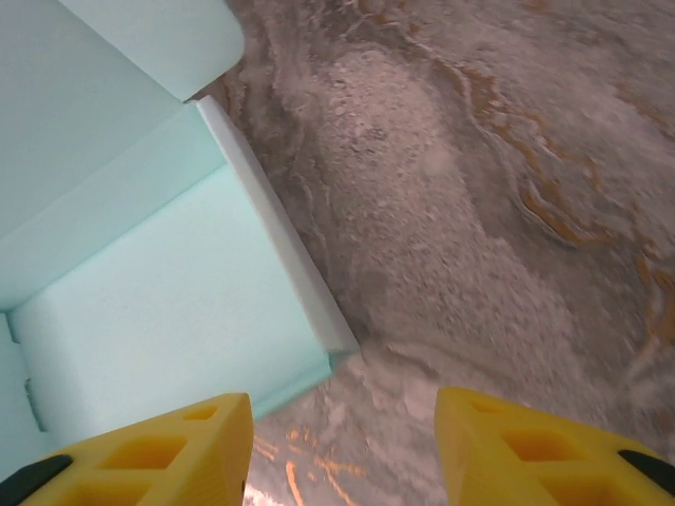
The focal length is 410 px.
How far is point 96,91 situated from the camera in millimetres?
121

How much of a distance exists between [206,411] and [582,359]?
0.125 metres

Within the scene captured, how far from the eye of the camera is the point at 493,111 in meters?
0.161

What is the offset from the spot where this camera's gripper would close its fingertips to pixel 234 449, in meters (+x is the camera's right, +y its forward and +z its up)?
(-0.022, -0.011, -0.004)

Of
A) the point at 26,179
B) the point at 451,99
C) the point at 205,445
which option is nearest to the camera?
the point at 205,445

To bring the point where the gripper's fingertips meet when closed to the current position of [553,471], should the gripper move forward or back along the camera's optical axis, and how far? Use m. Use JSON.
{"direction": "back", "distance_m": 0.034}

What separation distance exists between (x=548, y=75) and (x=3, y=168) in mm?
194

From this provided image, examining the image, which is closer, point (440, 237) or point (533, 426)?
point (533, 426)

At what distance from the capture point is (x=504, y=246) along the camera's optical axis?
0.153 metres

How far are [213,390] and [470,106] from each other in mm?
155

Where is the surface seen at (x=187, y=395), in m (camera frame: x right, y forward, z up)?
(-0.063, 0.171, -0.059)

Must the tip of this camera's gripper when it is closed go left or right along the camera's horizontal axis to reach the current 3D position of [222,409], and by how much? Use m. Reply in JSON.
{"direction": "left", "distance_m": 0.024}

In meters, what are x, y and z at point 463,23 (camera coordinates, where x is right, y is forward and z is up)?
(0.052, 0.169, 0.095)

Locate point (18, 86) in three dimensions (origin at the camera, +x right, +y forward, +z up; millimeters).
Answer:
(-86, 109, 45)

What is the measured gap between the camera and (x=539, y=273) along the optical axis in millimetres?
148

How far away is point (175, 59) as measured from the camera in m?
0.121

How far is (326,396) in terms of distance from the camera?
16.0 centimetres

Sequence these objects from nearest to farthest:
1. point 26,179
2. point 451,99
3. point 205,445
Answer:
point 205,445, point 26,179, point 451,99

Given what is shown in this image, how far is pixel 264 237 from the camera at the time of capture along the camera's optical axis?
174mm

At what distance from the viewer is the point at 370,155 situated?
17.1cm

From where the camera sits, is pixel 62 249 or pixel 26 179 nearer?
pixel 26 179

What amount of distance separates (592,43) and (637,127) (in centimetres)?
3.7

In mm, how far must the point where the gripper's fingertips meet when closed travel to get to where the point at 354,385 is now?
66

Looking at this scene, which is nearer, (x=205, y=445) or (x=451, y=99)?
(x=205, y=445)

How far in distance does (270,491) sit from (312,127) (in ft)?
0.492

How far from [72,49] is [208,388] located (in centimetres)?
12.7

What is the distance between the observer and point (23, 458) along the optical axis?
175 mm
